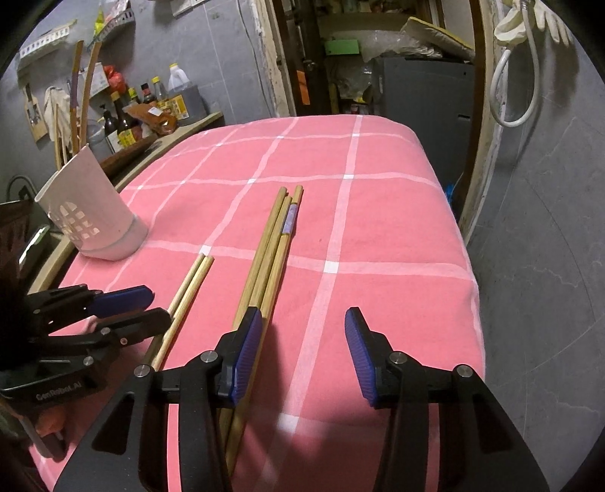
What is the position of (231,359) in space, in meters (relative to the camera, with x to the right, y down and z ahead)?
(-0.026, 0.040, 0.078)

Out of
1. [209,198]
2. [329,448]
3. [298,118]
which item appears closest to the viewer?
[329,448]

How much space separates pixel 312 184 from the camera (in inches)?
8.72

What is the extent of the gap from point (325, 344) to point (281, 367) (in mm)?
27

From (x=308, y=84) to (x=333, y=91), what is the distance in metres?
0.379

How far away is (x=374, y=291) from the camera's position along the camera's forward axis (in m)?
0.138

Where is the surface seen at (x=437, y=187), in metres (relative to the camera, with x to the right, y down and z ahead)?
(0.135, -0.064, 0.193)

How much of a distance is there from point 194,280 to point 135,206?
210 mm

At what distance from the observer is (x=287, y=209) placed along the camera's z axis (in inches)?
7.77

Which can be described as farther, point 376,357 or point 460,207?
point 460,207

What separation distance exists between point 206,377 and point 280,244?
11.7cm

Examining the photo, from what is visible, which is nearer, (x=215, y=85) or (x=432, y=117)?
(x=215, y=85)

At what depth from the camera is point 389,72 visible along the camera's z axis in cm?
72.0

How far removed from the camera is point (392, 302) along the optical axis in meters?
0.130

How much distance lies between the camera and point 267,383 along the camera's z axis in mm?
110

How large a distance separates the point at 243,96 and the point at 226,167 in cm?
57.5

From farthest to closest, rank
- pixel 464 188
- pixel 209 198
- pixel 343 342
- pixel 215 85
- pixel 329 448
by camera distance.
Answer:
1. pixel 464 188
2. pixel 215 85
3. pixel 209 198
4. pixel 343 342
5. pixel 329 448

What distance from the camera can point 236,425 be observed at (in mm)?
92

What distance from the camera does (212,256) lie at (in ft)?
0.588

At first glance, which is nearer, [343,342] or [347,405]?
[347,405]

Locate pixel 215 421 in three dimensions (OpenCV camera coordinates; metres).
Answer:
(-0.025, 0.049, 0.052)

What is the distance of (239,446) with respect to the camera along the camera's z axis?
8.5cm

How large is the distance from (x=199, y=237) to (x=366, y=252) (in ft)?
0.484
